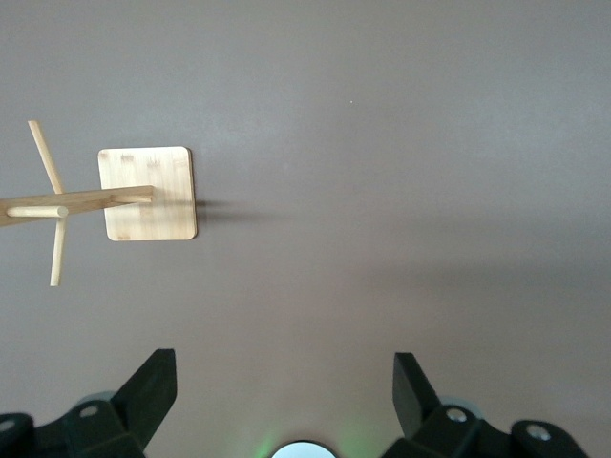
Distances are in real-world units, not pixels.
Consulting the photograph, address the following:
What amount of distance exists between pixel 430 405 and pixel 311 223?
53.0 centimetres

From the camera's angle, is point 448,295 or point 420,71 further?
point 448,295

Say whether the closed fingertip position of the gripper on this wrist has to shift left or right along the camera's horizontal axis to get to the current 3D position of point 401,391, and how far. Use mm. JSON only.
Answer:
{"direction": "right", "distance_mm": 45}

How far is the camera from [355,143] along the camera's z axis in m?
0.61

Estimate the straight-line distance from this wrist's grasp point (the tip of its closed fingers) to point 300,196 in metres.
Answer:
0.48

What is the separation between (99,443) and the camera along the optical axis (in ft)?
0.28

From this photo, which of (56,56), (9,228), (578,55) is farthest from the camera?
(9,228)

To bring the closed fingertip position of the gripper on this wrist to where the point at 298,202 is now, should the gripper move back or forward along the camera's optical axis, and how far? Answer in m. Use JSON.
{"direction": "forward", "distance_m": 0.471}

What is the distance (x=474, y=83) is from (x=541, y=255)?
0.31 metres

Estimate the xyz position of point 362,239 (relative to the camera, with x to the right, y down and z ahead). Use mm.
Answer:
(93, 12, 639)

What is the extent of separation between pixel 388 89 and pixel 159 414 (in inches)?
22.89

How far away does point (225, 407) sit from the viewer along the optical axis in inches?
27.84

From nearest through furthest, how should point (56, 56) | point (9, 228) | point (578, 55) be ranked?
point (578, 55), point (56, 56), point (9, 228)

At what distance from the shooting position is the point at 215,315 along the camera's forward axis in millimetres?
677

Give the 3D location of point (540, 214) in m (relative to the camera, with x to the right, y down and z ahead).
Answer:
(0.390, -0.032, 0.616)

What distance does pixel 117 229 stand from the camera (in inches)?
25.65

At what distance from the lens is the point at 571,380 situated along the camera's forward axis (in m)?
0.66

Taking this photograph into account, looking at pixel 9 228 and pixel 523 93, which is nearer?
pixel 523 93

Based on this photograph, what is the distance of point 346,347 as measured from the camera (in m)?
0.67

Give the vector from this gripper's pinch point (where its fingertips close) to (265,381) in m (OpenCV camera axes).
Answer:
(-0.070, 0.216, 0.528)

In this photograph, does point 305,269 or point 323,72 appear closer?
point 323,72

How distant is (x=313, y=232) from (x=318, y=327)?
175 mm

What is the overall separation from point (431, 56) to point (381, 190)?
8.86 inches

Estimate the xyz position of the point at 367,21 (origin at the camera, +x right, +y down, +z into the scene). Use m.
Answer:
(0.093, -0.336, 0.582)

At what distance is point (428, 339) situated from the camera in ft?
2.17

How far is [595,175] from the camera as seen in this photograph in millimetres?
601

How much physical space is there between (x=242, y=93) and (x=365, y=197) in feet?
0.87
